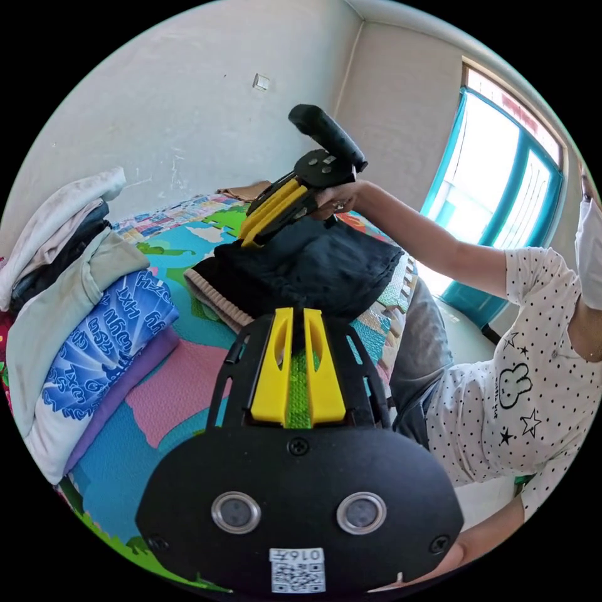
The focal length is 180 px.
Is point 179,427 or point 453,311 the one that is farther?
point 453,311

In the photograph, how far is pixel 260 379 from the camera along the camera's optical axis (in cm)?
7.3

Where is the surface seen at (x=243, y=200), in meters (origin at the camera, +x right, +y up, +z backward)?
(-0.336, 0.607, -0.880)

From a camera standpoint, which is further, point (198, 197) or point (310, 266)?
point (198, 197)

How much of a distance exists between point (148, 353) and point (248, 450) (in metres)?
0.271

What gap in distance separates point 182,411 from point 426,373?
2.475 feet

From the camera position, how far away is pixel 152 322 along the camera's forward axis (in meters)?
0.172

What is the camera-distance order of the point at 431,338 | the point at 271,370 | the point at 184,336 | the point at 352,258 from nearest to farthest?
the point at 271,370
the point at 184,336
the point at 352,258
the point at 431,338

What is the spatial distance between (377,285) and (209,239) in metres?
0.542

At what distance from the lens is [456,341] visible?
1.548 metres

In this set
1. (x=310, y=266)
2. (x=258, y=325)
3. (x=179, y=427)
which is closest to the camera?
(x=258, y=325)

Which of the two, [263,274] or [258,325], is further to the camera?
[263,274]

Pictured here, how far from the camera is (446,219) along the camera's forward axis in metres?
1.643

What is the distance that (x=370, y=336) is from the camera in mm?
353

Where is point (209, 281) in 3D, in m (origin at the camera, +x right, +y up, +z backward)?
(-0.172, 0.046, -0.302)

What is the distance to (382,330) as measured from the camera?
369mm

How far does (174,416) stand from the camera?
18.6cm

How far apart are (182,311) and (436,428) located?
0.710 metres

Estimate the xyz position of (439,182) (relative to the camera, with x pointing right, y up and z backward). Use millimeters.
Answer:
(1566, 1404, -1328)

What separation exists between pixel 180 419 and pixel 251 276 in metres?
0.245

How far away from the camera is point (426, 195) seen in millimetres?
1458

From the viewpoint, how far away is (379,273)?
456 mm

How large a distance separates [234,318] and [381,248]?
1.800 ft
